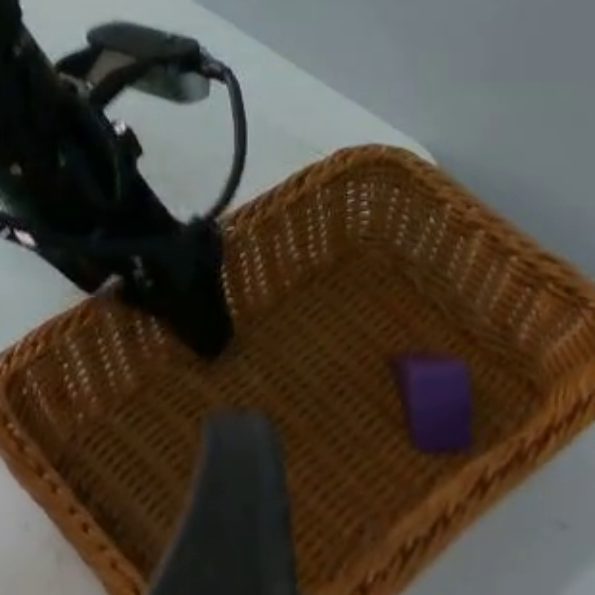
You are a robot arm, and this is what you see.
### How far back from the lens is the basket (centimeters)? Just the number.
58.6

### I'd like to know the width of the block. I need it in centimeters. Just the number.
3.6

### Any idea how far the basket at (31, 425) is from the block at (434, 400) (centimeters)? Just the number.
21.1

